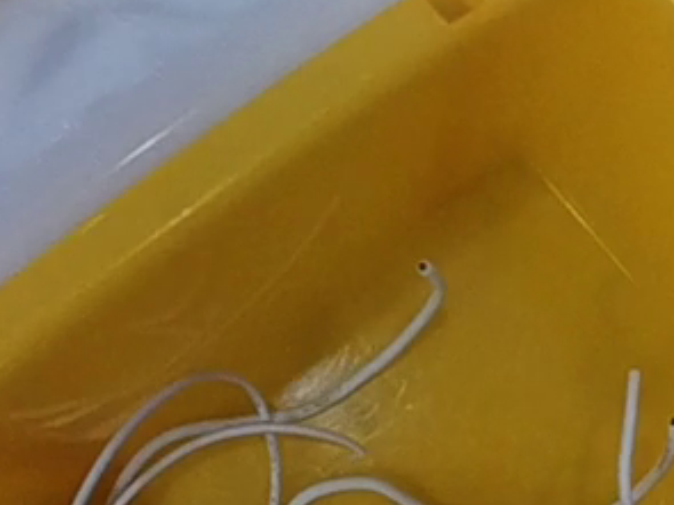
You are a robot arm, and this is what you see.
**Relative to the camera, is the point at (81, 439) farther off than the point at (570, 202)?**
No

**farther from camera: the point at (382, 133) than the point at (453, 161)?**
No

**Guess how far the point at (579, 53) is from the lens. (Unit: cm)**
12.2 cm

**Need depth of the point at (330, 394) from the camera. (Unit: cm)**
15.9 cm

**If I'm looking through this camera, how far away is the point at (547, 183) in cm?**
16.7 cm

